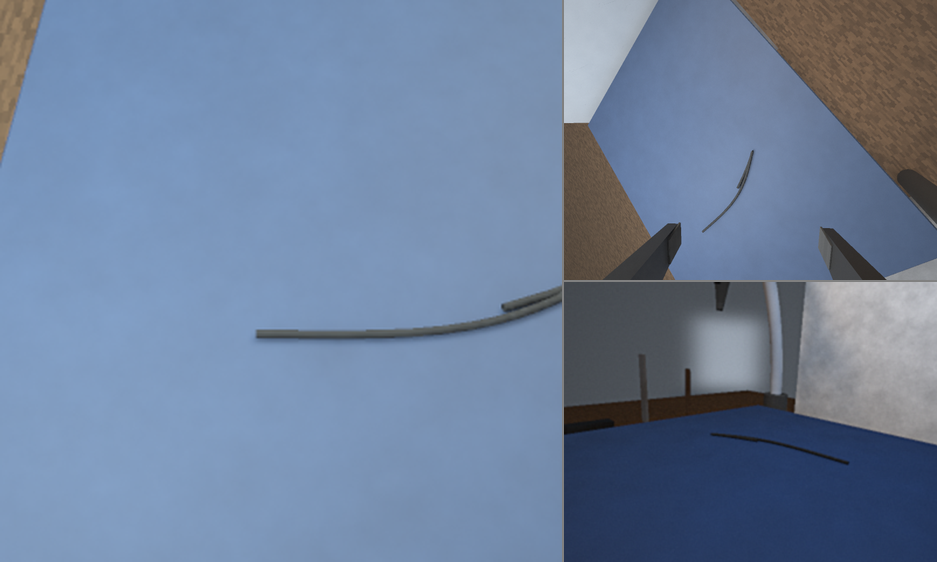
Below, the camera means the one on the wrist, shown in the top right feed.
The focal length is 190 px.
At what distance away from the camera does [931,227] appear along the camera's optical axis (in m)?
0.306

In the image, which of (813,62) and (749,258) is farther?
(813,62)

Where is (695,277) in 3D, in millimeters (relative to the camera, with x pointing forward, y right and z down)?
(533, -151, 376)

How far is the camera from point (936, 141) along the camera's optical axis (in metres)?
0.871

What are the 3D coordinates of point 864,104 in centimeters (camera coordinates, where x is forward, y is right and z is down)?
(97.3, 56.9, -17.6)

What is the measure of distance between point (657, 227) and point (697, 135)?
1.044 feet

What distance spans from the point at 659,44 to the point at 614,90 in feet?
0.747

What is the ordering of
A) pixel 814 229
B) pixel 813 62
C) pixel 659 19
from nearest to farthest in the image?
pixel 814 229
pixel 659 19
pixel 813 62

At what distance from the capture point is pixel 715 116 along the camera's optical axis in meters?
0.455

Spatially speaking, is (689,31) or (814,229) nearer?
(814,229)

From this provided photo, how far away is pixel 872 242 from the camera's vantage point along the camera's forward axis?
34.3 cm

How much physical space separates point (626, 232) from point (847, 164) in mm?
2274

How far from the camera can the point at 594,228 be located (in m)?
2.157

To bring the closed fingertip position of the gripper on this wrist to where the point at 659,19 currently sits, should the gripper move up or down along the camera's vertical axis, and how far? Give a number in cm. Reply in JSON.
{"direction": "up", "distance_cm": 36.9}

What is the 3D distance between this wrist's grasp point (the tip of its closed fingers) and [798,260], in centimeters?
35.2

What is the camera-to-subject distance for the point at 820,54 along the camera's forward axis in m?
1.036

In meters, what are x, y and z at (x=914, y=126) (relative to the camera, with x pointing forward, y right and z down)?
(0.898, 0.757, -0.063)

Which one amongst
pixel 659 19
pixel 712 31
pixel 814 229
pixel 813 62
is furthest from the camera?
pixel 813 62

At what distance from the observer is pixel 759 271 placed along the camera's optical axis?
0.446 meters

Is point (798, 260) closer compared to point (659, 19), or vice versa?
point (798, 260)

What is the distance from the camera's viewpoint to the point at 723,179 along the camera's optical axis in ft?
1.520

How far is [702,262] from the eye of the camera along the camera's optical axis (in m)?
0.517

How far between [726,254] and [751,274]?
0.246ft

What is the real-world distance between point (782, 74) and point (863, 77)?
30.98 inches

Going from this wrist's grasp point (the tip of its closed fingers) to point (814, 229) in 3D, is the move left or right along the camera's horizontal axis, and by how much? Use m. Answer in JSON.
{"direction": "right", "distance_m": 0.127}

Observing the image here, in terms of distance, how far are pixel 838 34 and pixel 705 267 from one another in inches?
45.15

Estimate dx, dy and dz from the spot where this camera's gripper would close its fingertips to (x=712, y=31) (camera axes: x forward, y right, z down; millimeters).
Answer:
(314, -85, -303)
